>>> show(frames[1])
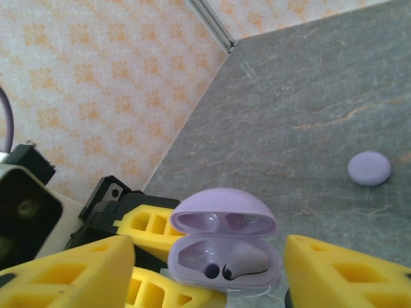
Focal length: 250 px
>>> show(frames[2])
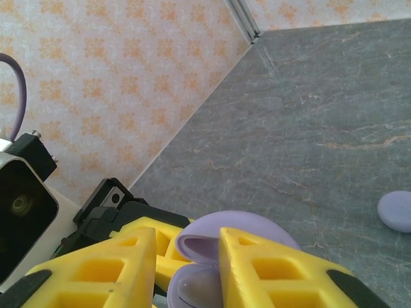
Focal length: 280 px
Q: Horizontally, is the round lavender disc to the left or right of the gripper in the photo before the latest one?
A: right
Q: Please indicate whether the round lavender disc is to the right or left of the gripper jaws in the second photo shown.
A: right
